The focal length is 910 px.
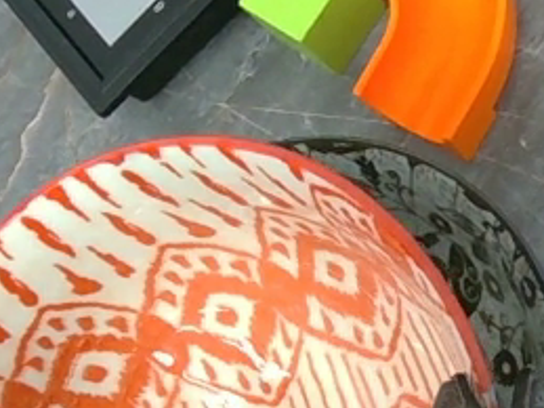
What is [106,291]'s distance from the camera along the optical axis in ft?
0.62

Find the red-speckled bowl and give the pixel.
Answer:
[173, 358]

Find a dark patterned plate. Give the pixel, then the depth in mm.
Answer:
(477, 242), 180 mm

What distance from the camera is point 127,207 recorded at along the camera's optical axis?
0.583 feet

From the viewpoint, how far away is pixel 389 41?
0.24 metres

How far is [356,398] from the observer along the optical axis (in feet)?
0.60

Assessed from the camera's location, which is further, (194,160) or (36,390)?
(36,390)

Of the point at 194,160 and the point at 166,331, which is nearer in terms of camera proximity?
the point at 194,160

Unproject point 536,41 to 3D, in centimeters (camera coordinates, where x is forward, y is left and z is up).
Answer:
(24.5, -7.2, 4.5)

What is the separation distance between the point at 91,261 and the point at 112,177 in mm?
21

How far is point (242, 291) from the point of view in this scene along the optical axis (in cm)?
18.9

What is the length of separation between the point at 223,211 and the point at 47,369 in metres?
0.05

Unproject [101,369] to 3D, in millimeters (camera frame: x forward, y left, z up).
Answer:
(195, 33, -34)

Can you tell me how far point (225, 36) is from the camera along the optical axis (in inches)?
11.51

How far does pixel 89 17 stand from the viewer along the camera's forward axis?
0.950 feet

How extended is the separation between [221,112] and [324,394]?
0.397 feet

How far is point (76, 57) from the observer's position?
0.29 meters

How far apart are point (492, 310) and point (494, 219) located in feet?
0.06
